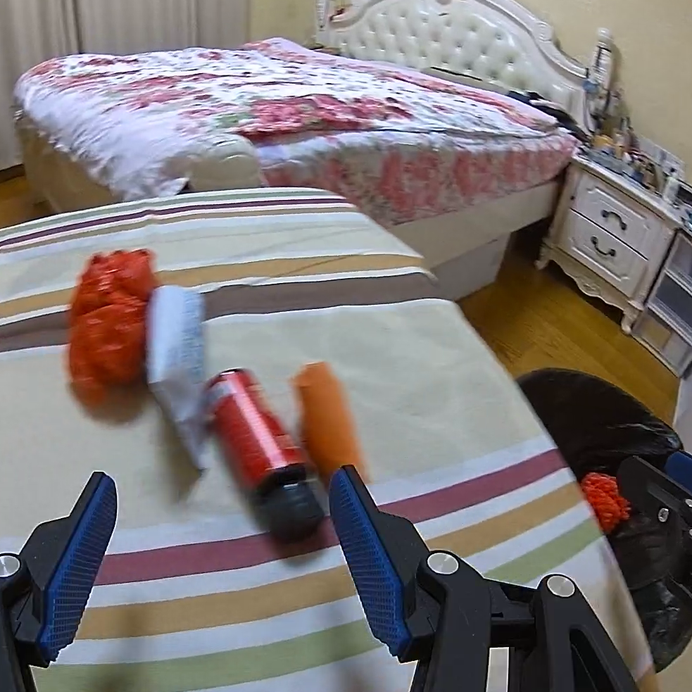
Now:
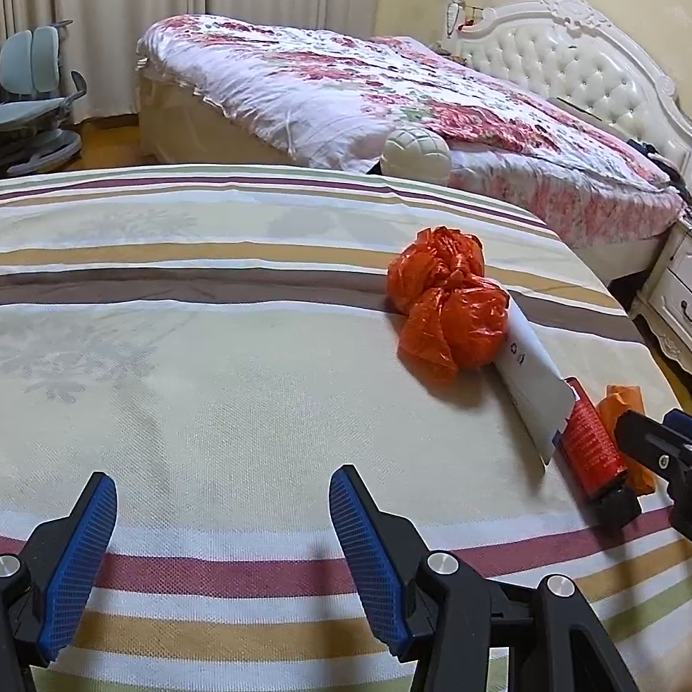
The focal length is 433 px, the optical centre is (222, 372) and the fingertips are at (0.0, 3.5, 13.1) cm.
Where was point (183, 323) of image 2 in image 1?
out of view
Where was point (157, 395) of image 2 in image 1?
out of view
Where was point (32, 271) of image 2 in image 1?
out of view
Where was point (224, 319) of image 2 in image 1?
out of view
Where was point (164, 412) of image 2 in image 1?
out of view
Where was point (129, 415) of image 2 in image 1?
out of view
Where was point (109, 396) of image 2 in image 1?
out of view
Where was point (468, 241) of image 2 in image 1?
[132, 259]
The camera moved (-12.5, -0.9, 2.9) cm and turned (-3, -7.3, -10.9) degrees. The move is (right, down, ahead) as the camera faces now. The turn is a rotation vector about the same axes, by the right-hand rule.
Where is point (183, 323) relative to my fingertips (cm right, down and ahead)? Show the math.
Match in image 1: out of view, so can't triangulate
Depth by eye ≈ 19.4 cm
Right of the camera = (x - centre x) * depth / focal length = (183 - 222) * 19.4 / 433 = -1.7 cm
Down from the camera = (y - centre y) * depth / focal length = (323 - 372) * 19.4 / 433 = -2.2 cm
From the fingertips = (right, down, depth) - fingertips = (-1.7, -2.2, 19.4) - (0.0, 3.5, 13.1) = (-1.7, -5.7, 6.3) cm
Between the fingers? no
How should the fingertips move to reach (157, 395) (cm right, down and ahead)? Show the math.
Match in image 1: out of view, so can't triangulate
Depth by eye ≈ 16.5 cm
Right of the camera = (x - centre x) * depth / focal length = (157 - 222) * 16.5 / 433 = -2.5 cm
Down from the camera = (y - centre y) * depth / focal length = (395 - 372) * 16.5 / 433 = 0.9 cm
From the fingertips = (right, down, depth) - fingertips = (-2.5, 0.9, 16.5) - (0.0, 3.5, 13.1) = (-2.5, -2.6, 3.4) cm
Between the fingers? no
